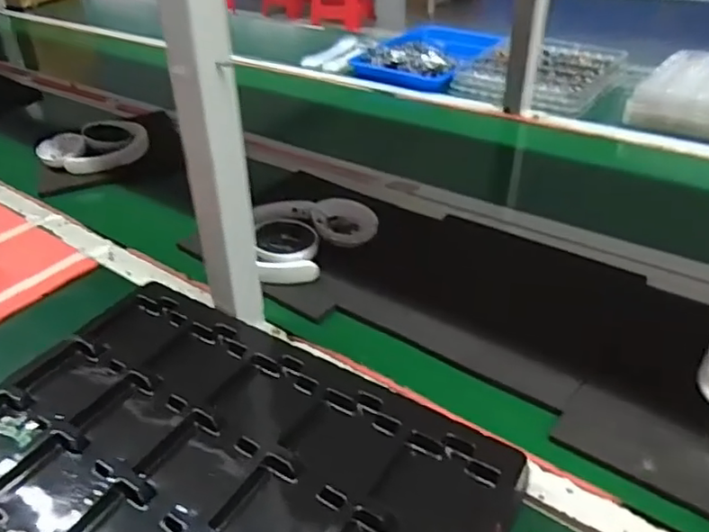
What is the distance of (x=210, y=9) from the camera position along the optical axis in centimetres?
49.1

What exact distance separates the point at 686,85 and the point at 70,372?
103.1 centimetres

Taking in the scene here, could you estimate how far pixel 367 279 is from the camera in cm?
79.4

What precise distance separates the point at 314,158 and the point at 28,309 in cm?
54.0

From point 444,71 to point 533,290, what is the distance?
2.149 ft

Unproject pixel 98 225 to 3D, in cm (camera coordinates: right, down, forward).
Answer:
(-44.9, -7.1, 102.2)

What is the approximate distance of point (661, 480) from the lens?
53.6 cm

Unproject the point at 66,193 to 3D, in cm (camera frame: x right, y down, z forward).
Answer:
(-49.3, -12.4, 99.0)

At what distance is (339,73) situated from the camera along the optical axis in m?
1.362

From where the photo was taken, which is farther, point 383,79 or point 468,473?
point 383,79

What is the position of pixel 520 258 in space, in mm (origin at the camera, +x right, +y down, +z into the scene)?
(213, -10, 832)

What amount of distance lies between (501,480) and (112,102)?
1.184 metres

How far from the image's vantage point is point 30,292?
73.4 cm

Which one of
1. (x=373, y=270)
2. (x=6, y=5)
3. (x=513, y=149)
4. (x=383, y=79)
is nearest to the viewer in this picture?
(x=373, y=270)

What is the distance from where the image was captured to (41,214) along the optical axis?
0.892 meters

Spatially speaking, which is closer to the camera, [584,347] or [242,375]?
[242,375]

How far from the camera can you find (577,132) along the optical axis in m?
1.151

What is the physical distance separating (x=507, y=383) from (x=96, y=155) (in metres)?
0.782

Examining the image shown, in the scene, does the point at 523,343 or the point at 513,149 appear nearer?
the point at 523,343

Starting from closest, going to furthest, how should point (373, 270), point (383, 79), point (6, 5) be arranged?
point (373, 270) < point (383, 79) < point (6, 5)

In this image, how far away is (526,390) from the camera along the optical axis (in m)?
0.615

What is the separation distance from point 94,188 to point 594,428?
84.2 centimetres

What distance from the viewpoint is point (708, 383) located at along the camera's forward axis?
517 millimetres
